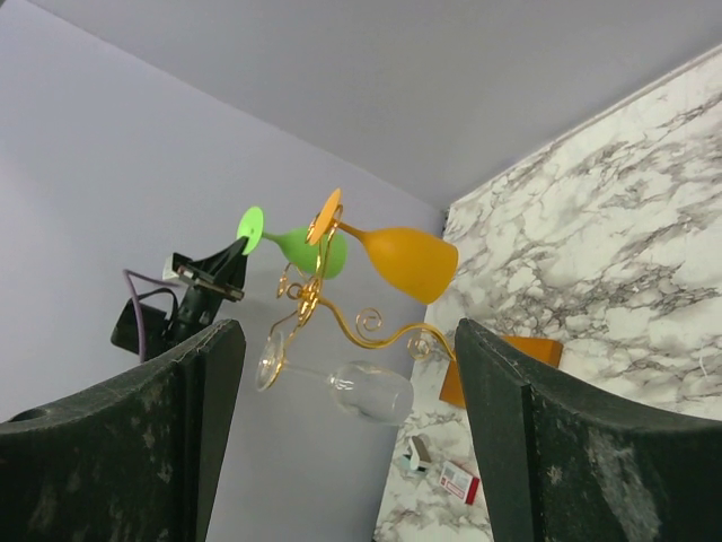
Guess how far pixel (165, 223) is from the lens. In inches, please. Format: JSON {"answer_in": 31.5}
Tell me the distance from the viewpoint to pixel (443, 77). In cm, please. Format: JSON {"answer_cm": 71.2}
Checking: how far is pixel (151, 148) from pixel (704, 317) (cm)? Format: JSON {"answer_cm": 87.5}
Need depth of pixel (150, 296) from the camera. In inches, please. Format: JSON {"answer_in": 29.4}
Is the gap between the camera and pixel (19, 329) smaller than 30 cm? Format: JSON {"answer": false}
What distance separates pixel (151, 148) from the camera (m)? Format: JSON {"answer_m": 0.819}
